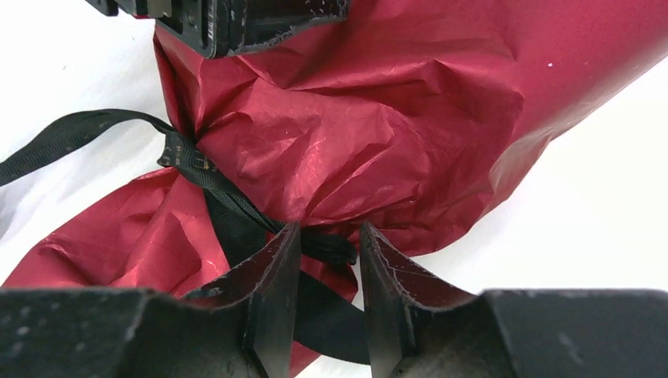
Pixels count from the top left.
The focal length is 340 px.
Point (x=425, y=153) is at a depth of 145 millimetres.
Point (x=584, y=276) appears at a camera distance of 185 millimetres.
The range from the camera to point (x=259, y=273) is 88 millimetres.
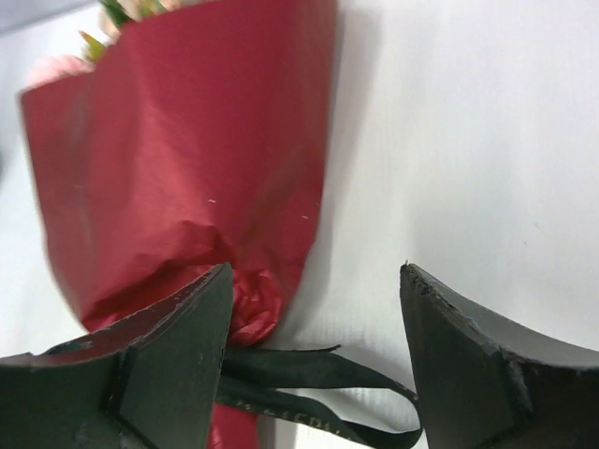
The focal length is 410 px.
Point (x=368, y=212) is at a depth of 259 millimetres.
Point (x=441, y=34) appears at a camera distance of 269 millimetres.
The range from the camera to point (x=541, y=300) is 205 millimetres.
